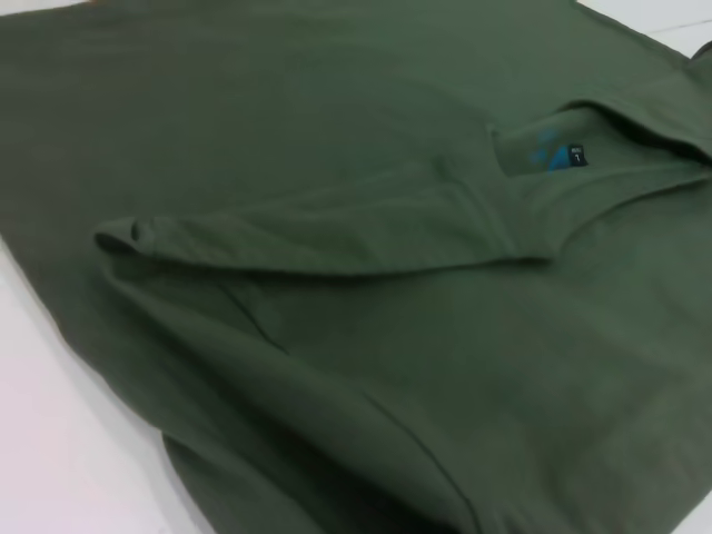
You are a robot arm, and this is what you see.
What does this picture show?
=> A dark green piece of clothing lies loosely spread out on a white surface.
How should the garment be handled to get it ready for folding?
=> Grip the edges and smooth it flat.
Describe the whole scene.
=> A dark green garment fills most of the view, lying on a white surface with some of its fabric folded over and creased. Near the right side, its neck opening shows a small dark label and a blue print inside. White background shows around the edges of the cloth.
By how much does the camera's distance to pixel (555, 200) exceed its distance to pixel (389, 316) (metres)?
=> 0.084 metres
